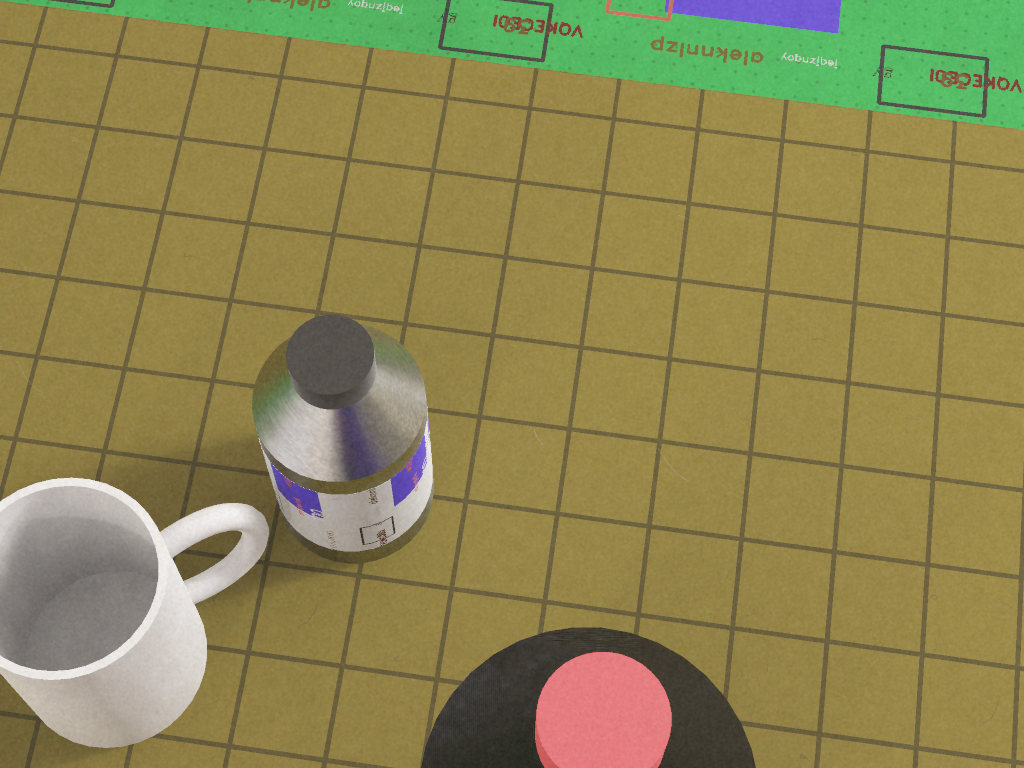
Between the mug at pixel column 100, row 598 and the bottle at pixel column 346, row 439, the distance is 14.6 centimeters.
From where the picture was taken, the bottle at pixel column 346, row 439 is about 68.0 centimeters away.
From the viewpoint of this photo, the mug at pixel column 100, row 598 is 76.2 centimeters away.
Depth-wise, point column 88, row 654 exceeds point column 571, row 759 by 32.4 centimeters.
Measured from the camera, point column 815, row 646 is 76.0 centimeters away.
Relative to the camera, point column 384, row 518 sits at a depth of 73.5 centimeters.
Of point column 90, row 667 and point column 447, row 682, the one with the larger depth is point column 447, row 682.
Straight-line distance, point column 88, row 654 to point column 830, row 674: 28.6 centimeters.
